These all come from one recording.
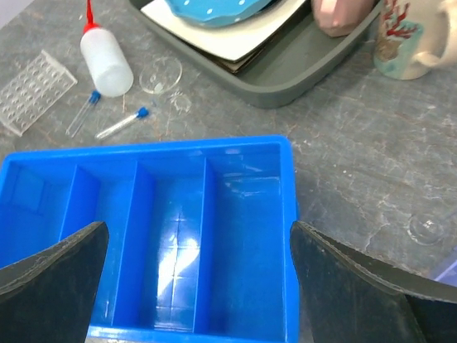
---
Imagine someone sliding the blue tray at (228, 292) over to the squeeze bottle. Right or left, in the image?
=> Left.
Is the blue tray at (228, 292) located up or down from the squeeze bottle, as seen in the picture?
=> Down.
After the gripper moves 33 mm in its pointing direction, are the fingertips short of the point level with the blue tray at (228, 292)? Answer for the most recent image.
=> Yes.
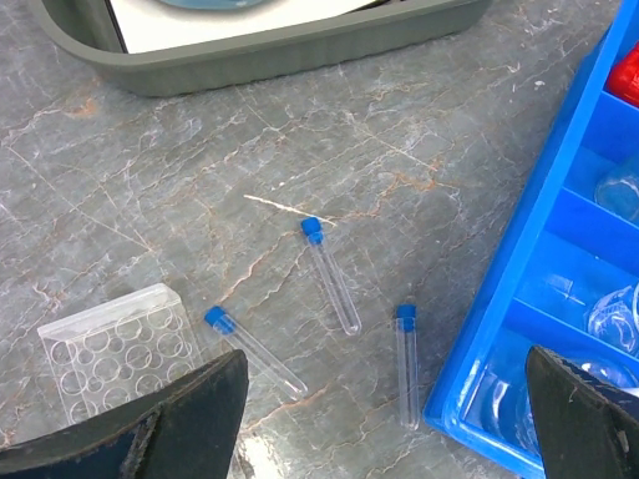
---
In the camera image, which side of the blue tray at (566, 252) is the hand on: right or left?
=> Left.
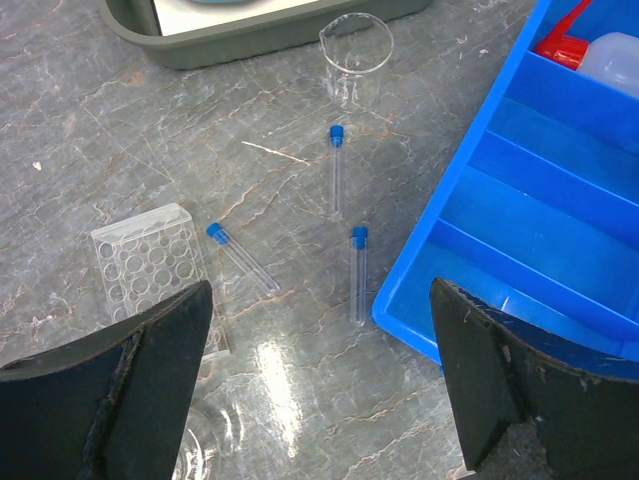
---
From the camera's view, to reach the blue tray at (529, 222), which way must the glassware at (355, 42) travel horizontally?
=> Right.
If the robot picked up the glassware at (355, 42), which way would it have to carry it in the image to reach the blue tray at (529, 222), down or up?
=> Down.
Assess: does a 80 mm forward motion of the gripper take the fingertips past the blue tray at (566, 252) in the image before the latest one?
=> No.
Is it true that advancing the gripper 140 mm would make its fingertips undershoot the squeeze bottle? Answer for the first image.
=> Yes.
